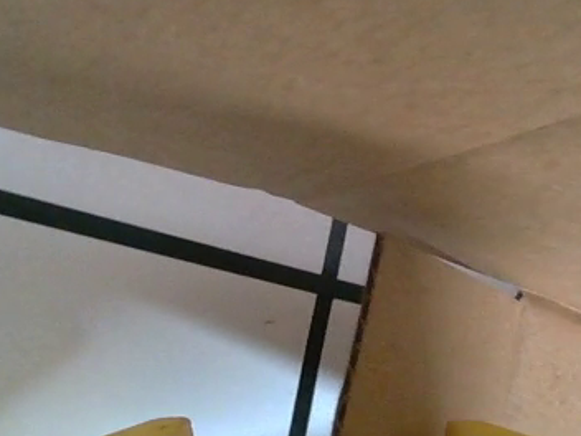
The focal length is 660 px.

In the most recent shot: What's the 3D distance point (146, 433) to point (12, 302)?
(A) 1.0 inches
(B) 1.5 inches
B

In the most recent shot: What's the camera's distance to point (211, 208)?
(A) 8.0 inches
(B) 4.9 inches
B

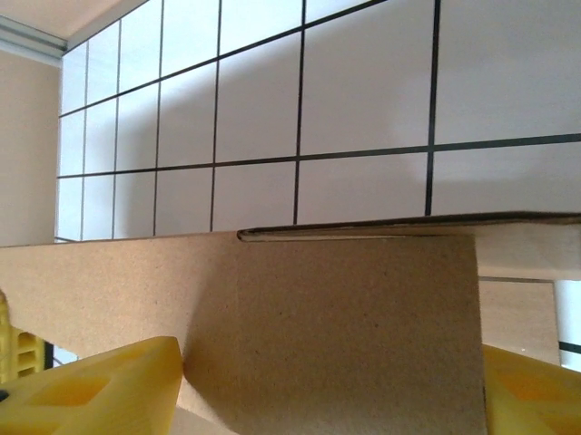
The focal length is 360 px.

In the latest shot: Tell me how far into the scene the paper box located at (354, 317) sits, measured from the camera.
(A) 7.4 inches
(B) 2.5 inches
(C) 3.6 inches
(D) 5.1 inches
B

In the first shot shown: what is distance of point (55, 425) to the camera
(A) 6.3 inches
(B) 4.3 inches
B

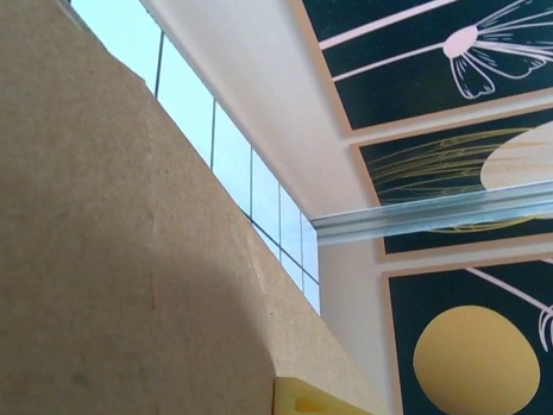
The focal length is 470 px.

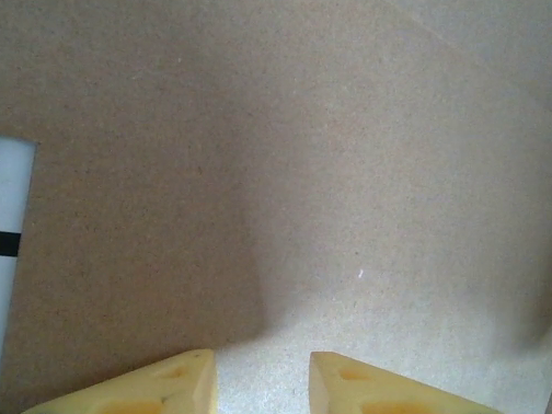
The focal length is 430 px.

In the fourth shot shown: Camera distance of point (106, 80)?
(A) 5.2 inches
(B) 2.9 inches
B

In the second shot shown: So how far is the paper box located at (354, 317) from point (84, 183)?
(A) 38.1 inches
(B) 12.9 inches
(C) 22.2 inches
C

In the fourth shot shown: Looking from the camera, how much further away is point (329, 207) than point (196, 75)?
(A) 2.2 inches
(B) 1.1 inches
B

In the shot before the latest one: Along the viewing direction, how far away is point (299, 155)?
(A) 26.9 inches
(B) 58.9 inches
A

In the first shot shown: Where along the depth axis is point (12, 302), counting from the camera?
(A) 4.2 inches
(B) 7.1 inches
A

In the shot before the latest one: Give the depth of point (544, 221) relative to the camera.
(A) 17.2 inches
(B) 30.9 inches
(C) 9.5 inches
B

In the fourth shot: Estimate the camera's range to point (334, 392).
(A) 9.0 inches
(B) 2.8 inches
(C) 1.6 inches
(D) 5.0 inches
B

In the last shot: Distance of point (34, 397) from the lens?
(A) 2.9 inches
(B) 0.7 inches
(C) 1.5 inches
A

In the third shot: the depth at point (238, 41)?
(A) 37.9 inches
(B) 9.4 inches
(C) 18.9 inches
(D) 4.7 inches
C

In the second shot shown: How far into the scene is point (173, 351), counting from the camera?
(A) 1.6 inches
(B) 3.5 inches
B

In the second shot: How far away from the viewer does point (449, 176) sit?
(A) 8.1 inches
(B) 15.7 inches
A

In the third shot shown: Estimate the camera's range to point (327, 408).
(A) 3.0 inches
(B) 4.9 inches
A

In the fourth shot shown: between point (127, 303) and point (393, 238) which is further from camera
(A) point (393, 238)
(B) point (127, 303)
A

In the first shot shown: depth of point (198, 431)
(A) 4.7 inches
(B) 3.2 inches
A

